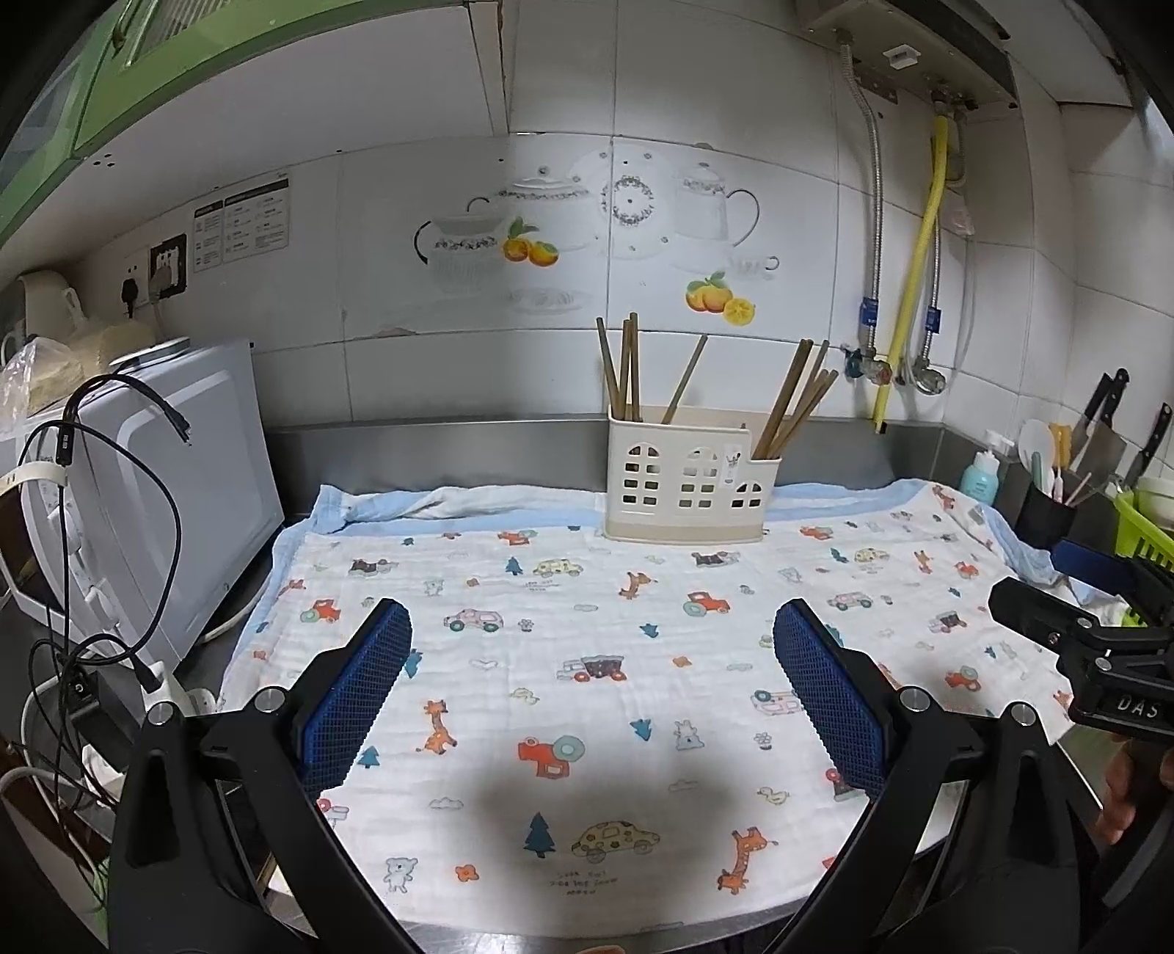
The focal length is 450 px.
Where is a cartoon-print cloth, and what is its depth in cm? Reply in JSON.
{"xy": [593, 750], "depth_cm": 26.9}
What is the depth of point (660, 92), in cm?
41.0
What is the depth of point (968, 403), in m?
0.601
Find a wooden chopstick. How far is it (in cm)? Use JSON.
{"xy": [805, 346], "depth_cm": 39.3}
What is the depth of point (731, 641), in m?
0.368
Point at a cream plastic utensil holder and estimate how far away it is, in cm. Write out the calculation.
Location: (682, 481)
Opposite edges: (690, 543), (695, 408)
Size in pixels = √((695 - 690)² + (543 - 408)²) = 135 px
Physical size ≈ 15.7 cm
Depth = focal length · physical size / size in pixels = 450 · 15.7 / 135 = 52.3 cm
